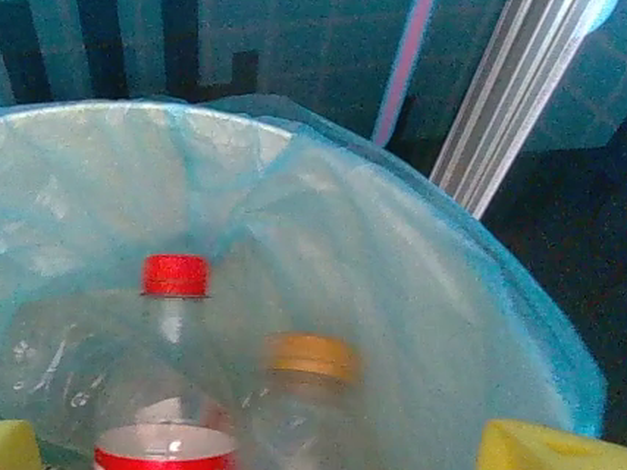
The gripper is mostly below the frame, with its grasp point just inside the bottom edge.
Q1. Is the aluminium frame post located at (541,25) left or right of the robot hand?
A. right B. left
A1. A

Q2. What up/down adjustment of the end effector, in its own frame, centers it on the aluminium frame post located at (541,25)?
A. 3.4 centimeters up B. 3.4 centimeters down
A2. A

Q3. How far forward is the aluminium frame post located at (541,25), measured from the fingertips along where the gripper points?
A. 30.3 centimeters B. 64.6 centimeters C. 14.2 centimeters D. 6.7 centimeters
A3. A

